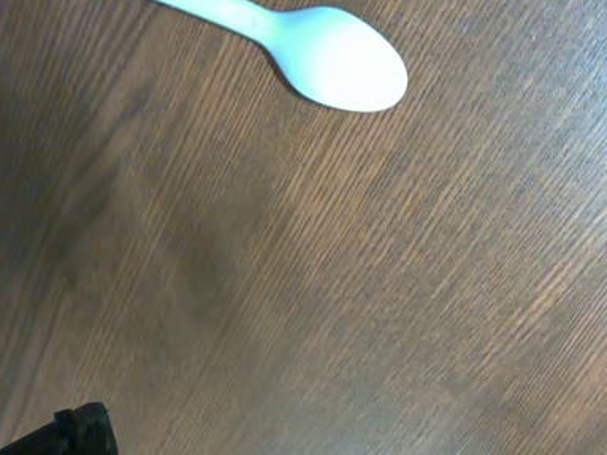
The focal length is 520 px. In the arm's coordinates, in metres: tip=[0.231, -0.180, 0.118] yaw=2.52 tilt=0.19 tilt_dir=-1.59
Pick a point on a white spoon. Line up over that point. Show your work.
White spoon: pixel (339, 62)
Going straight down, the gripper lands at: (396, 246)
Error right in the image ≈ -0.022 m
Error up in the image ≈ 0.073 m
Image right, in the arm's axes = (cos(yaw), sin(yaw)) = (cos(2.52), sin(2.52)) = (-0.813, 0.582)
Image up, in the arm's axes = (-sin(yaw), cos(yaw)) = (-0.582, -0.813)
Move = error right × image right + error up × image up = -0.022 × (-0.813, 0.582) + 0.073 × (-0.582, -0.813) = (-0.025, -0.072) m
Target = tip + move = (0.231, -0.180) + (-0.025, -0.072) = (0.206, -0.252) m
Length of the move = √((-0.025)² + (-0.072)²) = 0.076 m
Lined up already (within 0.02 m)? 0.076 ≥ 0.02, so no
